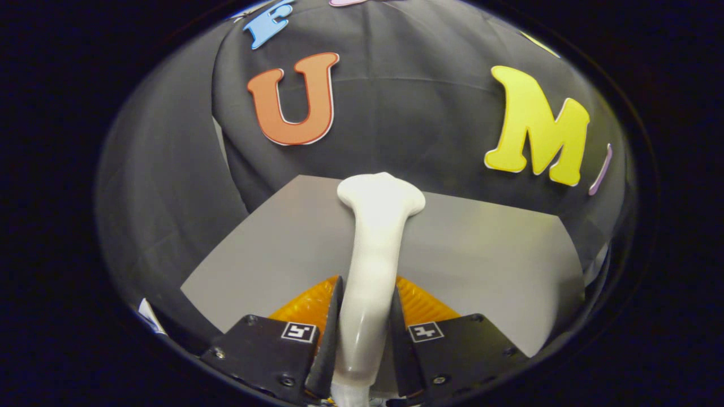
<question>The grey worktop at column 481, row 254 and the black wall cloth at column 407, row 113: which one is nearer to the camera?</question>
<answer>the grey worktop</answer>
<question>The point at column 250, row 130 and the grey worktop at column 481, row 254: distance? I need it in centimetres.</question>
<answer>about 62.7 centimetres</answer>
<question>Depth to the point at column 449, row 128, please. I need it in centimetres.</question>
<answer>about 35.0 centimetres</answer>
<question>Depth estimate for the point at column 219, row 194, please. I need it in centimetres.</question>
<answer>about 45.6 centimetres</answer>
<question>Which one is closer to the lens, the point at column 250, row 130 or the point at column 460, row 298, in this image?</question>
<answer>the point at column 460, row 298</answer>
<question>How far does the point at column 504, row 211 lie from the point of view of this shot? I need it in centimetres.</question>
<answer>about 19.3 centimetres</answer>
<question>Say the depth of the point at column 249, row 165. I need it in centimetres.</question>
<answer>about 51.5 centimetres</answer>
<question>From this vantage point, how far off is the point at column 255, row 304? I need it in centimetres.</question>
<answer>about 9.9 centimetres</answer>
